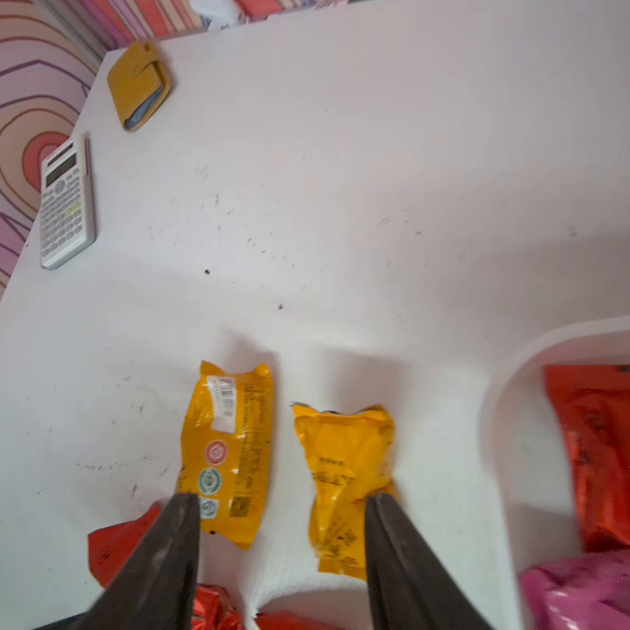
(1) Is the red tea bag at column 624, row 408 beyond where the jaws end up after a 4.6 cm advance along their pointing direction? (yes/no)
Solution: yes
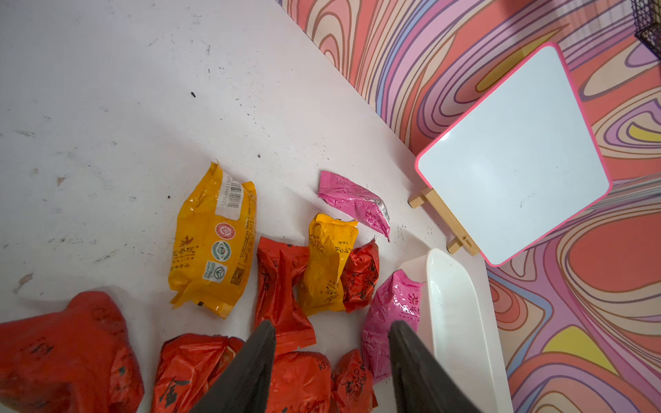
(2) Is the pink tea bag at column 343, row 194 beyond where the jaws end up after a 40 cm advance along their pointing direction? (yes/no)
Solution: no
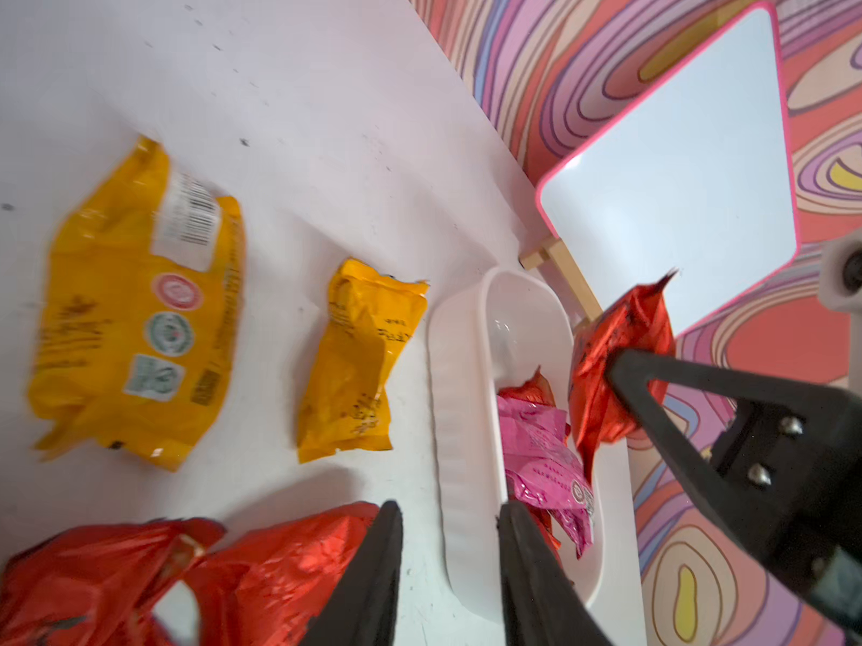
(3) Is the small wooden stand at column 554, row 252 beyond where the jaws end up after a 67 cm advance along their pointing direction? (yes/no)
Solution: no
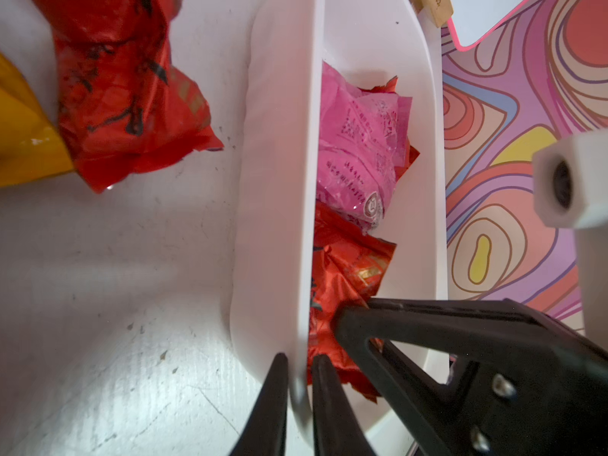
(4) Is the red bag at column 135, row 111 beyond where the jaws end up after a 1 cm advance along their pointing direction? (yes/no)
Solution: yes
